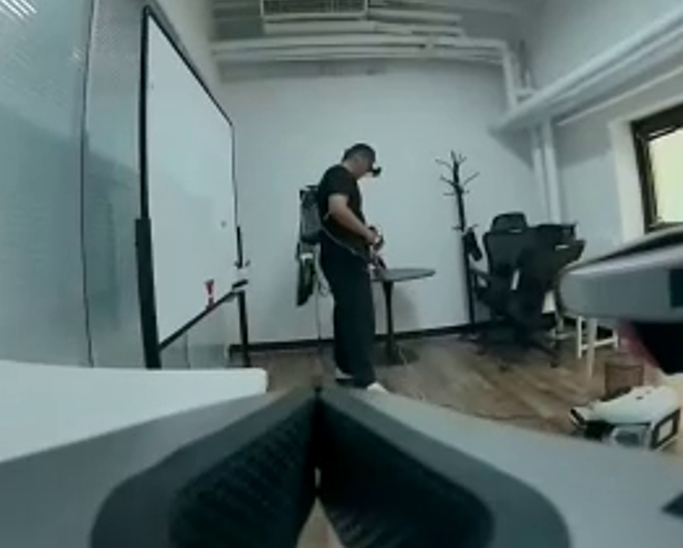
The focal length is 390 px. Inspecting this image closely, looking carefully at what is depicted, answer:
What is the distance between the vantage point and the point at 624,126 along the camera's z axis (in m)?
2.58

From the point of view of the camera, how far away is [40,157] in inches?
32.73

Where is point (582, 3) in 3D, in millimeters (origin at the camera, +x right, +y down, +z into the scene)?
(1888, -1929, 2284)

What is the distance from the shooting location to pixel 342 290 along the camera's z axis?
2582mm

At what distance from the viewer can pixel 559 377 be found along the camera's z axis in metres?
2.42

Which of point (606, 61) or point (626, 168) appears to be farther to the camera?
point (626, 168)

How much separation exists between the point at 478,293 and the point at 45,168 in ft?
9.84

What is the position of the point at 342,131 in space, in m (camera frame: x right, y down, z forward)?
(0.023, -1.243, 3.291)

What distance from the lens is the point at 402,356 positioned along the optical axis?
3.16 meters

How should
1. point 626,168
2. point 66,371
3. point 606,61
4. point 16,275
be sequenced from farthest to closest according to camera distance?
point 626,168 > point 606,61 > point 16,275 > point 66,371

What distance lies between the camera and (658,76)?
2001 mm

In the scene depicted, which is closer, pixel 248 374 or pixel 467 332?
pixel 248 374

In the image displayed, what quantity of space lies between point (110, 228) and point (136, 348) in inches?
19.80

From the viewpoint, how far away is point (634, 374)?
1851mm

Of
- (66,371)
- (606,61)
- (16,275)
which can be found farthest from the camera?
(606,61)

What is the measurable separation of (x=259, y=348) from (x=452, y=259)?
186.3 centimetres

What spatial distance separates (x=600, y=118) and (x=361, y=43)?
80.28 inches

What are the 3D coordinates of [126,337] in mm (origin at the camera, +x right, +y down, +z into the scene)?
(-797, 265, 1373)

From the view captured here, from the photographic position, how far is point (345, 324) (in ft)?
8.55

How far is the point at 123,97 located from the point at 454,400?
2341 millimetres

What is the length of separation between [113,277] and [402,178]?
8.689 ft

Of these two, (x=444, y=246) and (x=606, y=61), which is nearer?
(x=606, y=61)

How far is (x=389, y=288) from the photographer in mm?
3117
